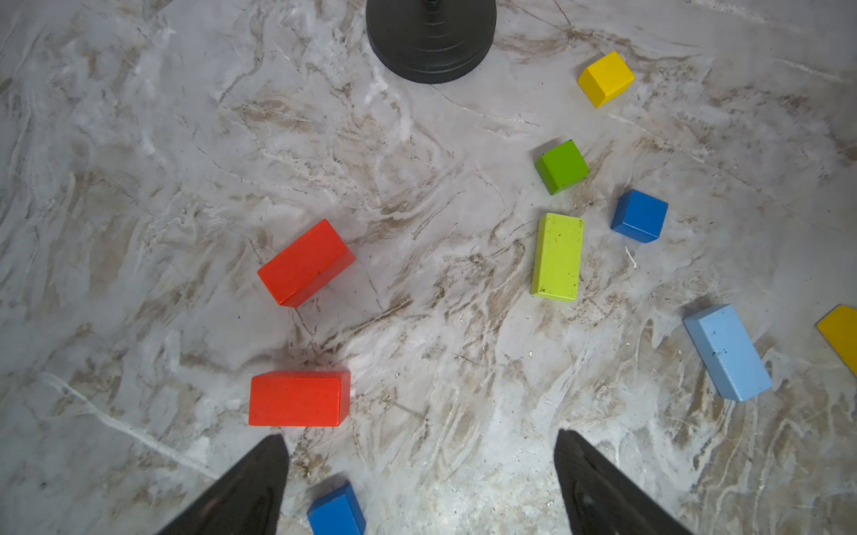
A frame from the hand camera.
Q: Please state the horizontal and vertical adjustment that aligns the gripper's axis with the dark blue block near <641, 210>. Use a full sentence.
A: The sideways and vertical offset from the gripper's axis to the dark blue block near <641, 210> is 17.3 centimeters to the right and 2.9 centimeters up.
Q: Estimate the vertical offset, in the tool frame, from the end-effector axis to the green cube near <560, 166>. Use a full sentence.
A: The gripper's vertical error to the green cube near <560, 166>, expressed in its own frame, is 5.7 centimeters up.
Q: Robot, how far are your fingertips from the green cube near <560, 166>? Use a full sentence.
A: The green cube near <560, 166> lies roughly 22.8 centimeters from the fingertips.
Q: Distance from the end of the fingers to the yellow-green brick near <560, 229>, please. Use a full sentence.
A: The gap from the gripper tips to the yellow-green brick near <560, 229> is around 19.6 centimeters.
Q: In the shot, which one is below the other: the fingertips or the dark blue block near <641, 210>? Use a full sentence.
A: The fingertips appear below the dark blue block near <641, 210> in the shot.
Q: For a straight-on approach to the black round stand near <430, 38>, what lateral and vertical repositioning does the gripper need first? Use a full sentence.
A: Depth aside, aligning with the black round stand near <430, 38> needs a move of 1.0 centimeters to the right and 14.5 centimeters up.
